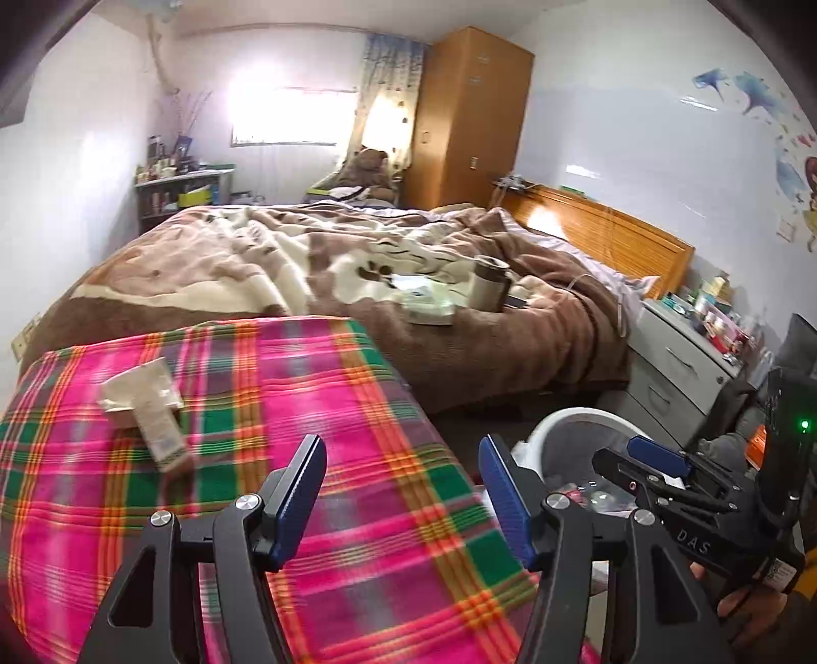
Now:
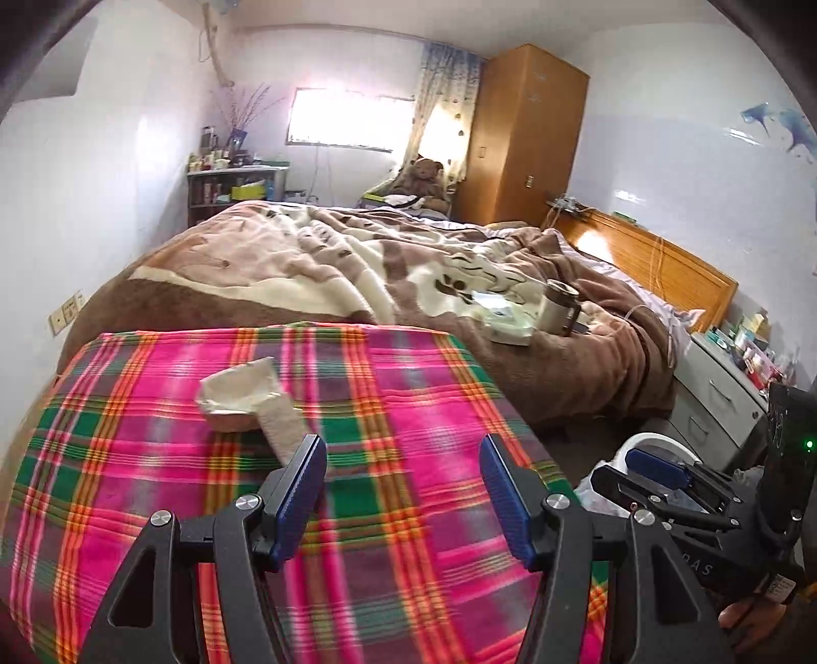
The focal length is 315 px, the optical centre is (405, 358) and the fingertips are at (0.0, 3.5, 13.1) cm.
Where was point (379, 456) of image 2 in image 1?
[246, 443]
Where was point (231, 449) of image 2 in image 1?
[127, 443]
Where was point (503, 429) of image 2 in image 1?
[383, 412]
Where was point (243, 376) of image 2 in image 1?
[140, 377]
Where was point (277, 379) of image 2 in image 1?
[170, 377]
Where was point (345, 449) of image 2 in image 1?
[218, 438]
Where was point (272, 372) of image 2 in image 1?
[165, 371]
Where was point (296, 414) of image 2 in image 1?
[167, 407]
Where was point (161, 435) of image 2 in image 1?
[80, 435]
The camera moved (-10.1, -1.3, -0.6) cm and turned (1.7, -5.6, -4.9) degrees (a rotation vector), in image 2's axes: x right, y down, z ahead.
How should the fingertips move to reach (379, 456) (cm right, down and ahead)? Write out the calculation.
Same point in image 1: (246, 443)
Lens distortion: too large to triangulate
Estimated depth ≈ 26.5 cm
Right of the camera ≈ -2.3 cm
Down from the camera ≈ 8.5 cm
Offset = (right, down, depth) - fingertips = (-2.3, 8.5, 26.5) - (0.0, 3.5, 13.1) = (-2.3, 5.0, 13.4) cm
Between the fingers? no
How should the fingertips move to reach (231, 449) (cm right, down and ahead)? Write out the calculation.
Same point in image 1: (127, 443)
Lens distortion: too large to triangulate
Estimated depth ≈ 23.4 cm
Right of the camera ≈ -15.1 cm
Down from the camera ≈ 7.8 cm
Offset = (right, down, depth) - fingertips = (-15.1, 7.8, 23.4) - (0.0, 3.5, 13.1) = (-15.1, 4.3, 10.3) cm
Between the fingers? no
